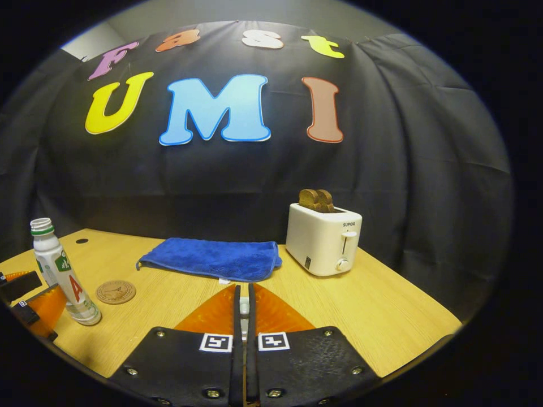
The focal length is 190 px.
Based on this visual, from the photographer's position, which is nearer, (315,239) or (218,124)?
(315,239)

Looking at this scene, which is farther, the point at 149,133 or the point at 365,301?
the point at 149,133

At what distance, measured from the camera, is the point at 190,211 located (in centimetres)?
57.4

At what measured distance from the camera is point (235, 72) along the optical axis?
1.697 ft

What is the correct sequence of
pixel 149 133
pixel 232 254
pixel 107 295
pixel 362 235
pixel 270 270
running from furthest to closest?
1. pixel 362 235
2. pixel 149 133
3. pixel 232 254
4. pixel 270 270
5. pixel 107 295

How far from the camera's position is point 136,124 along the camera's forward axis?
0.475 metres

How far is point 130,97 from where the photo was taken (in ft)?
1.374

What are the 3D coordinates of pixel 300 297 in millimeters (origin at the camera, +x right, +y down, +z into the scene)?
(66, 211, 315)

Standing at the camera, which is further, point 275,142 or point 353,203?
point 353,203

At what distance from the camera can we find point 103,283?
222mm

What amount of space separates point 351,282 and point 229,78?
827mm

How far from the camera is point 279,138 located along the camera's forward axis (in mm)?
585

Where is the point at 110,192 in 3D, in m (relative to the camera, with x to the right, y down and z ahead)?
(-0.628, -0.057, 0.502)

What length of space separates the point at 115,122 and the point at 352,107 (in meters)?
0.963

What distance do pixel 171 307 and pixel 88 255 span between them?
1.263 ft

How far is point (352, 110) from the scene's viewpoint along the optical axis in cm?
62.9

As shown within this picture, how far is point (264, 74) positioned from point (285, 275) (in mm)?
778

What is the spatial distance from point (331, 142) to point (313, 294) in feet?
1.892

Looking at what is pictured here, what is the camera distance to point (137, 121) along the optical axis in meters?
0.474

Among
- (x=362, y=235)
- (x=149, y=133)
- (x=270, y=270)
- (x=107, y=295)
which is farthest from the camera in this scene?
(x=362, y=235)

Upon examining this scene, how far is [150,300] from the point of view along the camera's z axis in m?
0.234

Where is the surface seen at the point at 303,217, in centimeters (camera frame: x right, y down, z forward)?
(8.5, 4.1, 47.0)

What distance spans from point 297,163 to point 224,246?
396mm
